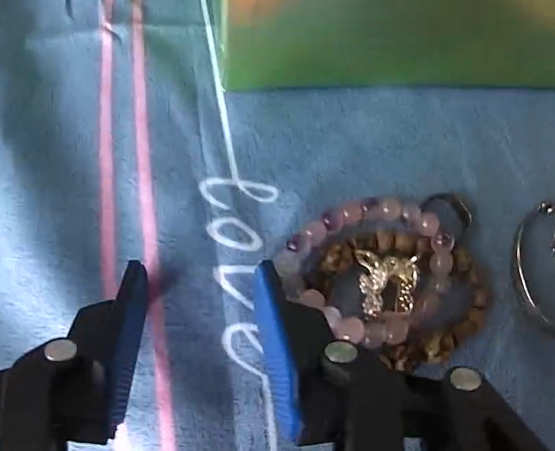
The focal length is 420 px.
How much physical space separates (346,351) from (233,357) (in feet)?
0.161

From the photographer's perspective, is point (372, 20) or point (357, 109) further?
point (357, 109)

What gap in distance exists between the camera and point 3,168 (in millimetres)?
132

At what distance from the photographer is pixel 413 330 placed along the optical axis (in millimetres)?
130

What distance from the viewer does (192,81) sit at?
0.515 feet

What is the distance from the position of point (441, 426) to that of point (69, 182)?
136 mm

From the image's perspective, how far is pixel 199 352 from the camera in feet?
0.409

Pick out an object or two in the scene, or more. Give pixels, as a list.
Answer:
- bead bracelets (390, 279)

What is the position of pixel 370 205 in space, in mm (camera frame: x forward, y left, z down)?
(144, -32, -6)

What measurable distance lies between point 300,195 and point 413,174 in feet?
0.152

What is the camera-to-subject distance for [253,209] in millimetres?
143

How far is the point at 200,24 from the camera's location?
167mm

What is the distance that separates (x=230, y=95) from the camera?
157 millimetres

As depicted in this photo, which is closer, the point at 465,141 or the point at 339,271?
the point at 339,271

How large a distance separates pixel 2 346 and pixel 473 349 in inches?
6.35

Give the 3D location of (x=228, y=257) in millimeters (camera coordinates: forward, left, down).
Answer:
(136, 16, 10)

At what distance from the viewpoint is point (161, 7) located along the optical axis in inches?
6.62

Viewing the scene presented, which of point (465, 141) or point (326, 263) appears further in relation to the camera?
point (465, 141)
